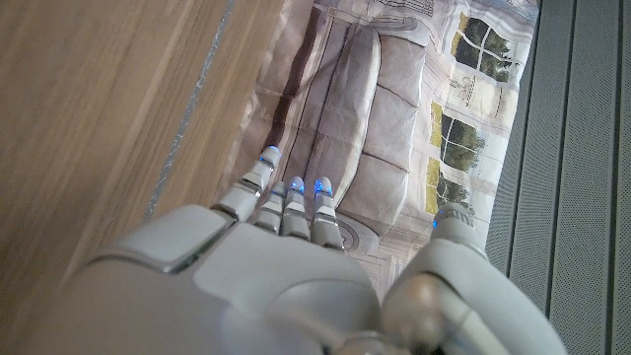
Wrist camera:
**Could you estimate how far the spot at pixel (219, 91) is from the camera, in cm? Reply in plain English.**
Estimated at 35.5 centimeters.

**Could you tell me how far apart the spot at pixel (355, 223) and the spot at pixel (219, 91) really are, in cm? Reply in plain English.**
Somewhere around 43.2 centimeters.

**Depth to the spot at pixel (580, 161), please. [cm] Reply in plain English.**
Around 108.9 centimeters.

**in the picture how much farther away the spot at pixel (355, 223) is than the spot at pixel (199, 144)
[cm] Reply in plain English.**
Roughly 26.2 centimeters.

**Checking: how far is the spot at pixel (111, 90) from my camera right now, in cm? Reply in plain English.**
Looks like 16.0 centimeters.

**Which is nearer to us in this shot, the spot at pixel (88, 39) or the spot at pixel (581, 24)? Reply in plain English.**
the spot at pixel (88, 39)

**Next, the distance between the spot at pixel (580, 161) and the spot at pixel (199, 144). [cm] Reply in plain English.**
approx 165.2 centimeters

